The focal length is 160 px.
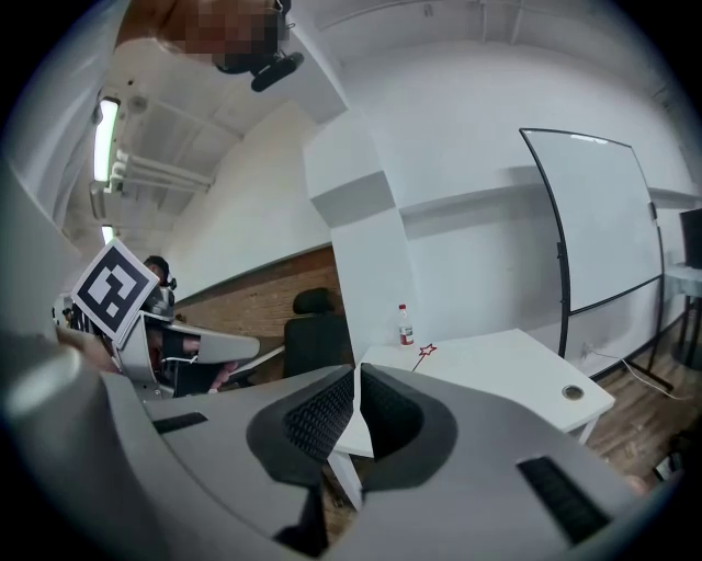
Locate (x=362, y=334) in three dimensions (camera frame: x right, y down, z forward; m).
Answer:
(0.052, 0.305, 0.896)

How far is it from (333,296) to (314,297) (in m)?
0.139

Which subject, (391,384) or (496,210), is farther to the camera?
(496,210)

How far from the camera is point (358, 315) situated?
90.0 centimetres

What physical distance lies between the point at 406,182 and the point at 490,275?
2.312 ft

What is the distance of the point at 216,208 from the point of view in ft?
4.850

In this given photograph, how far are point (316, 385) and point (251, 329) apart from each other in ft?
5.970

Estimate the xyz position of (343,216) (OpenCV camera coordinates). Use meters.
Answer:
(-0.051, -0.349, 0.868)

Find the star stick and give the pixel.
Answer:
[422,354]

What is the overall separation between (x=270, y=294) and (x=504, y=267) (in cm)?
172.6

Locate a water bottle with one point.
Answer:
(406, 325)

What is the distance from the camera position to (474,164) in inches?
25.59

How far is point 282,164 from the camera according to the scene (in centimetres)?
111.1

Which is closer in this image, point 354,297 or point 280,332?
point 354,297

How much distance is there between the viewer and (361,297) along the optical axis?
888 mm

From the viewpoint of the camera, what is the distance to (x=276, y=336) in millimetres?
1387

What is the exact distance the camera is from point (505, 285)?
75.4 cm

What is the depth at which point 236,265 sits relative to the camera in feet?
4.428

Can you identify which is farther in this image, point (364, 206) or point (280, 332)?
point (280, 332)
